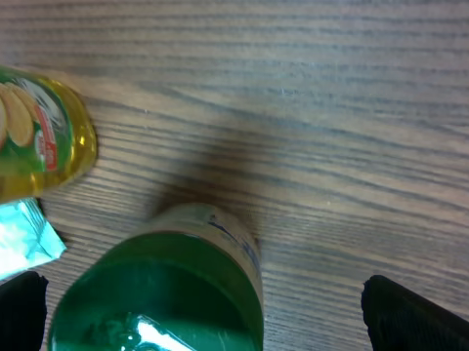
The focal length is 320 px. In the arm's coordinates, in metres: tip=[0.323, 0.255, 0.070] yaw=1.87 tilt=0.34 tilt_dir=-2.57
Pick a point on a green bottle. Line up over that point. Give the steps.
Green bottle: pixel (166, 296)
Going straight down, the gripper lands at: (211, 290)
Error right in the picture ~ -0.012 m
Error up in the picture ~ 0.002 m
Picture right, in the arm's axes = (cos(yaw), sin(yaw)) = (cos(1.87), sin(1.87)) = (-0.295, 0.956)
Picture up, in the arm's axes = (-sin(yaw), cos(yaw)) = (-0.956, -0.295)
Move = error right * picture right + error up * picture up = -0.012 * (-0.295, 0.956) + 0.002 * (-0.956, -0.295) = (0.002, -0.012) m
Goal = tip + move = (0.323, 0.255) + (0.002, -0.012) = (0.325, 0.243) m
Distance to move = sqrt(0.002**2 + (-0.012)**2) = 0.012 m
Lined up before moving (within 0.02 m)? 0.012 < 0.02, so yes
